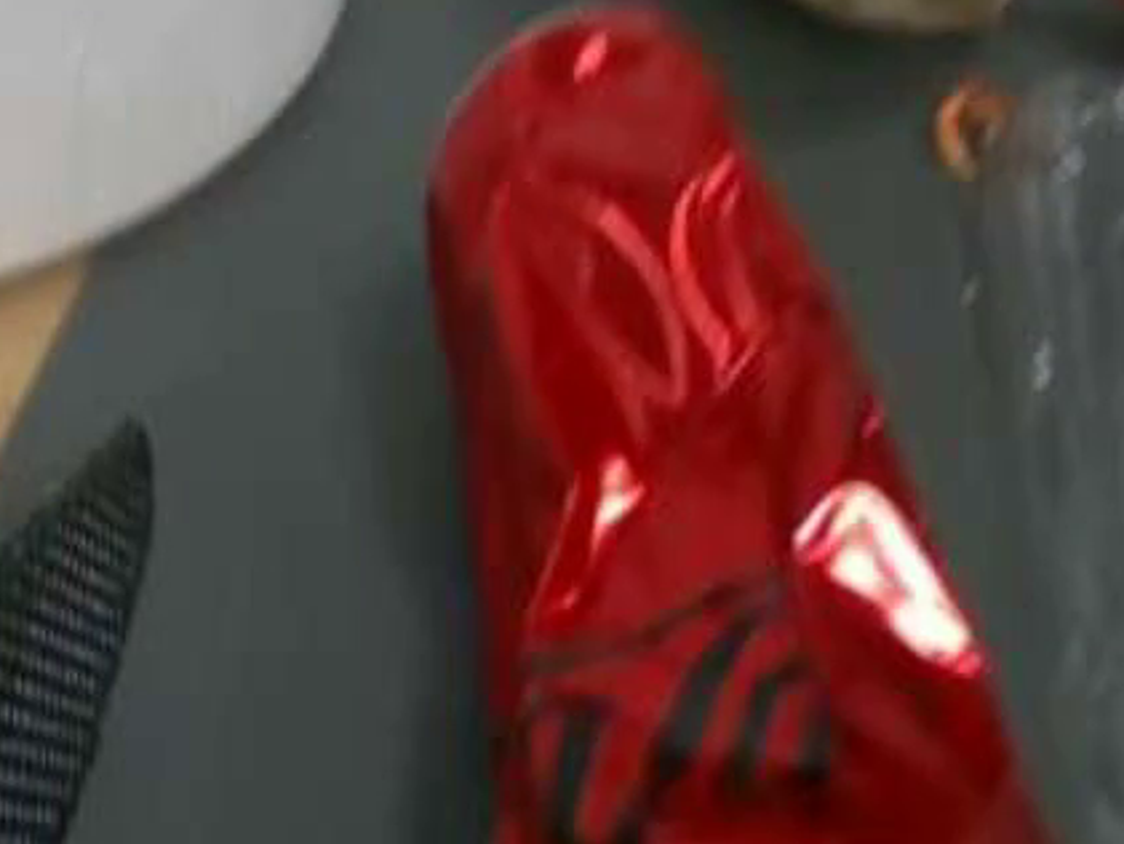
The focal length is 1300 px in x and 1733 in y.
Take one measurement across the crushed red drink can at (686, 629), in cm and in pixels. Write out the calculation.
Real size ≈ 6.3 cm
Edge pixels: (485, 657), (950, 594)
Size in pixels = √((950 − 485)² + (657 − 594)²) = 469 px
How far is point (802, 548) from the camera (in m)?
0.158
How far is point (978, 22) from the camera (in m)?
0.310
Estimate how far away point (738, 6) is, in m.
0.323
